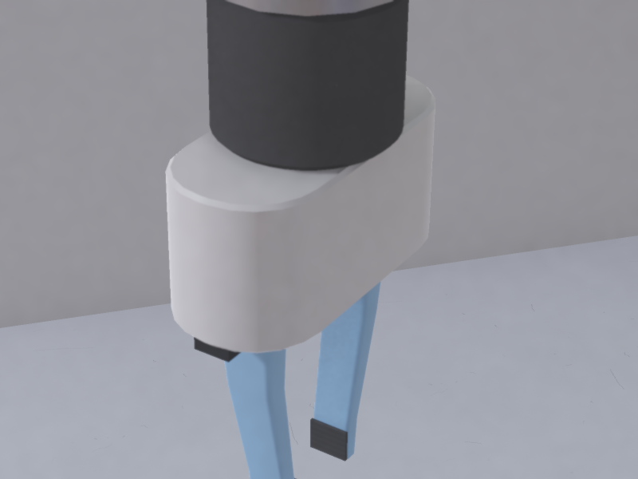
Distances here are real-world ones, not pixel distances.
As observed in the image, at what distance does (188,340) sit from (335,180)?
1.908 ft

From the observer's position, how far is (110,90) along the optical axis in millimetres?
1087

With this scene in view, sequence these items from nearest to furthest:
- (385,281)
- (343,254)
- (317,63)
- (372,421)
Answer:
(317,63)
(343,254)
(372,421)
(385,281)

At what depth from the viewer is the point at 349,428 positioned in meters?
0.682

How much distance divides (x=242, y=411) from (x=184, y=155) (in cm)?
10.9

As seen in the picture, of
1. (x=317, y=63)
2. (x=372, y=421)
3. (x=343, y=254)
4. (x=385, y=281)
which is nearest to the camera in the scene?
(x=317, y=63)

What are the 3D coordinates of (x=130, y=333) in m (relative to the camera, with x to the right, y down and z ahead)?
(-0.132, 0.065, 1.140)

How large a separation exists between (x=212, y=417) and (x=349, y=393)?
38.7cm

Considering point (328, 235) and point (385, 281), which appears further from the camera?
point (385, 281)

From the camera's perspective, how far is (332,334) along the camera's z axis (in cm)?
67.2

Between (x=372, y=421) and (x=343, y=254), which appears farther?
(x=372, y=421)

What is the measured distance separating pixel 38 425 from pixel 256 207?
1.756ft

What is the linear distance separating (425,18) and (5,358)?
37.0cm

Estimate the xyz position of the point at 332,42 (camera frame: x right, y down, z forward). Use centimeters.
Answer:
(0.4, -6.5, 54.3)

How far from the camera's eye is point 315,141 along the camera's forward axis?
56.1 cm

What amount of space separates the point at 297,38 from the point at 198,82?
0.567 m

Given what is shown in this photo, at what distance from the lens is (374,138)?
0.570 meters

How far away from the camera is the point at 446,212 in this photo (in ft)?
3.958

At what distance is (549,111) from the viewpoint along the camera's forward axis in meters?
1.190

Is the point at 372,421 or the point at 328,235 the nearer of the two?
the point at 328,235

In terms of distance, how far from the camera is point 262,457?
0.640 meters

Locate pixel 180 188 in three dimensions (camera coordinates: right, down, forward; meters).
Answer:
(-0.047, -0.018, 0.559)

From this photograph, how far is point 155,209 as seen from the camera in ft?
3.732
